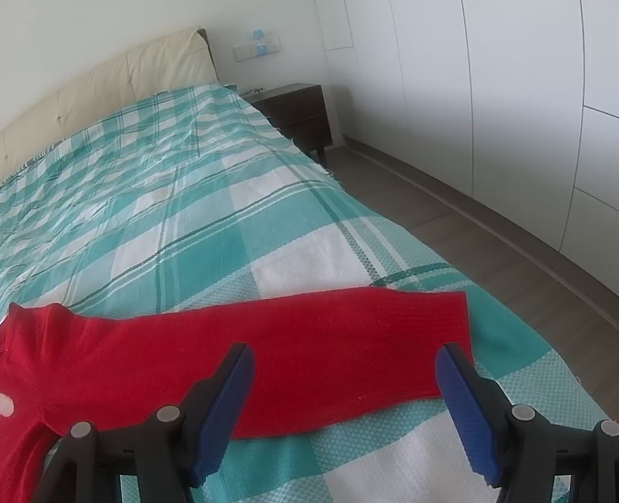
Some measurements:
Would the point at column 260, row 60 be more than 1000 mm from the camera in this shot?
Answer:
Yes
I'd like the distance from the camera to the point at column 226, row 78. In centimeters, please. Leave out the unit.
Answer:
156.4
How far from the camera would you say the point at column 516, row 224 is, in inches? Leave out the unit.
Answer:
34.5
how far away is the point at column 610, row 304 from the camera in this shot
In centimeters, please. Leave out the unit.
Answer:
58.1
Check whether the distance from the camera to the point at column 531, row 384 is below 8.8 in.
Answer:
Yes
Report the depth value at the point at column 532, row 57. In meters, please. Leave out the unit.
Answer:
0.552
